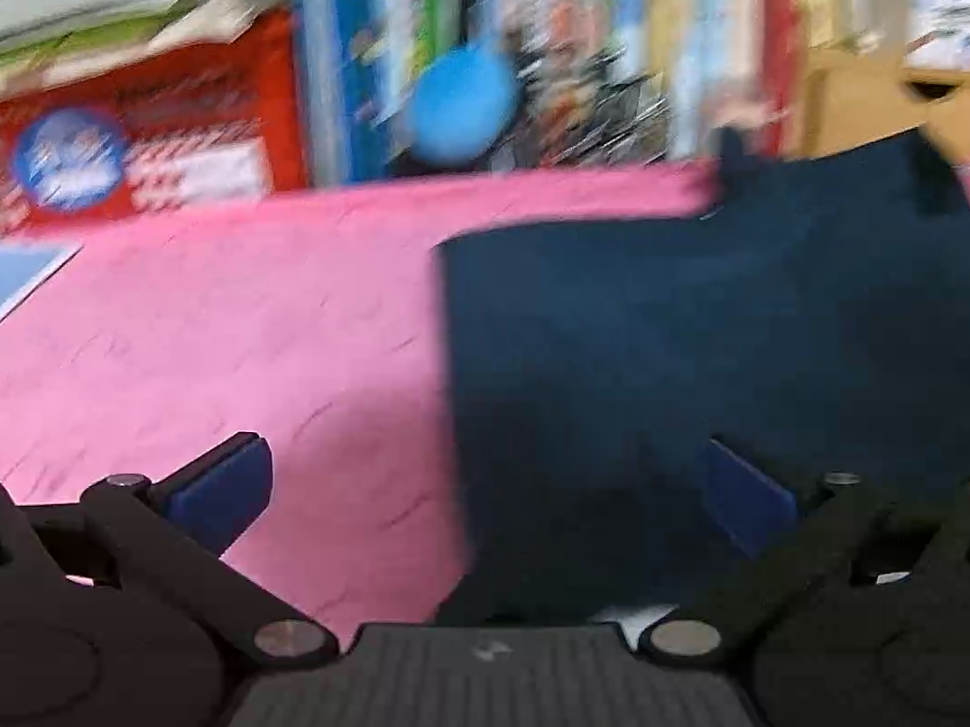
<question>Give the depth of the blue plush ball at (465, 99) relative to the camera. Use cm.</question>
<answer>40.2</answer>
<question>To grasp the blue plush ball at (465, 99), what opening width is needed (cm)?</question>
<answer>6.2</answer>
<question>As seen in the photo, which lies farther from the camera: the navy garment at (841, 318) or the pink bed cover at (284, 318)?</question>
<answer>pink bed cover</answer>
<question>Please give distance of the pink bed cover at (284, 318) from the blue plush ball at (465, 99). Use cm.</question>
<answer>17.6</answer>
